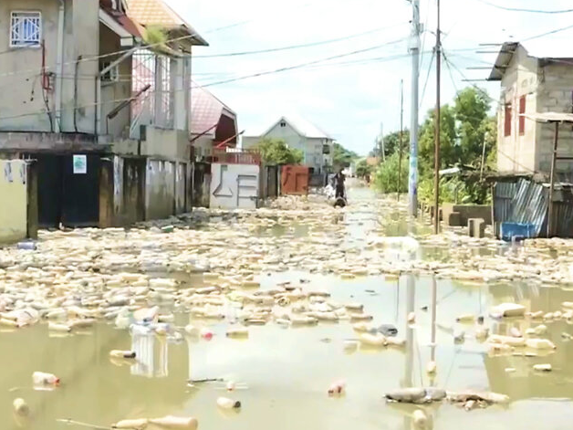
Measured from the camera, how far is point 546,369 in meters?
8.74

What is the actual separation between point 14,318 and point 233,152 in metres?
36.5

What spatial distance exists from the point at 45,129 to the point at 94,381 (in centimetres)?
1831

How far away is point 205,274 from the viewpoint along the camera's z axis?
1539cm

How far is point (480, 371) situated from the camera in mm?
8643

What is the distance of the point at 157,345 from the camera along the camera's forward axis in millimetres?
9402

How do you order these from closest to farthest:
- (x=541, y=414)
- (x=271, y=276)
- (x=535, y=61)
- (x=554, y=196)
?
(x=541, y=414), (x=271, y=276), (x=554, y=196), (x=535, y=61)

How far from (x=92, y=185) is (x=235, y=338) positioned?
15752 millimetres

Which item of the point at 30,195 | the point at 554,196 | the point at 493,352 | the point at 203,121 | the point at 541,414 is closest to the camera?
the point at 541,414

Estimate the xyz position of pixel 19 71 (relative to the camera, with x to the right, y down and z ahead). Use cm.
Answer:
(-661, -355, 2505)

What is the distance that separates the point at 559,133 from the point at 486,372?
21.6 metres

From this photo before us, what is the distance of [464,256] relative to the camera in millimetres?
19791

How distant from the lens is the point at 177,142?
3234 cm

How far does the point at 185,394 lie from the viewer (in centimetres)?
738

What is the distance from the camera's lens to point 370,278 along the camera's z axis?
615 inches

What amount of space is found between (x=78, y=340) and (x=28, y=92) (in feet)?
54.8

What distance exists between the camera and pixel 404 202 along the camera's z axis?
53.0 meters

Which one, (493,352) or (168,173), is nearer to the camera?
(493,352)

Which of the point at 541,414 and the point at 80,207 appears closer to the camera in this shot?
the point at 541,414

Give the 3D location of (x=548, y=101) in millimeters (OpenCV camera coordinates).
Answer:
(7444, -3207, 29553)

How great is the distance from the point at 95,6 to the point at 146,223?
5.88 metres

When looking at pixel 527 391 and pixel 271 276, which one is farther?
pixel 271 276

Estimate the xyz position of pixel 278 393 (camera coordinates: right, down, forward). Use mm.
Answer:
(-58, 1320, 7479)
